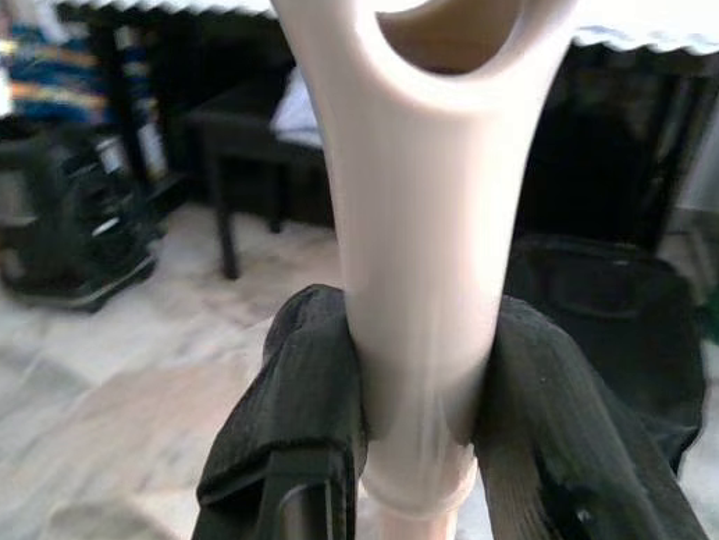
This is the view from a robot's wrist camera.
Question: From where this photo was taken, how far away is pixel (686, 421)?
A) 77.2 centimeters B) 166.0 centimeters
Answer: A

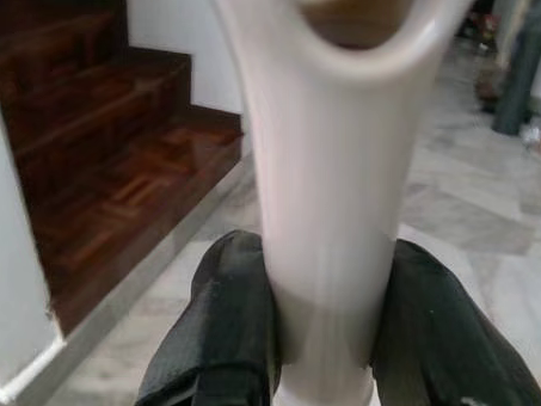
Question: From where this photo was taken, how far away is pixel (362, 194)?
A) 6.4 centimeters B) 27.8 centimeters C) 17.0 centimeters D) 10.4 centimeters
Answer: A

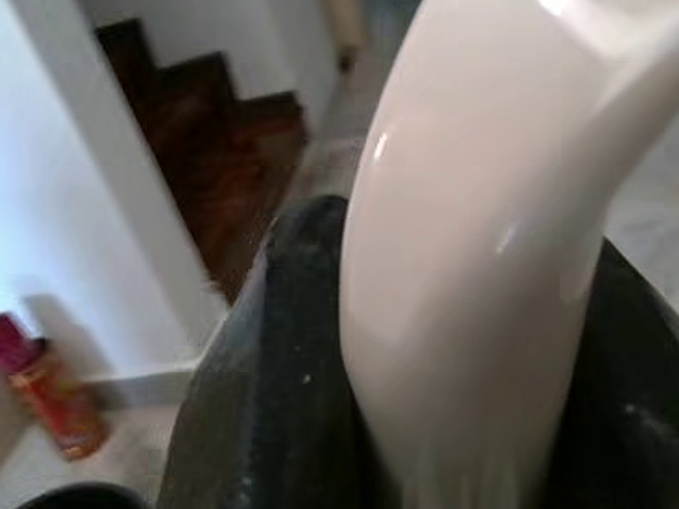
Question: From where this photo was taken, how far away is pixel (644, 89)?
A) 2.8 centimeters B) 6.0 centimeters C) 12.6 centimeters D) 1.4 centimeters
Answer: B

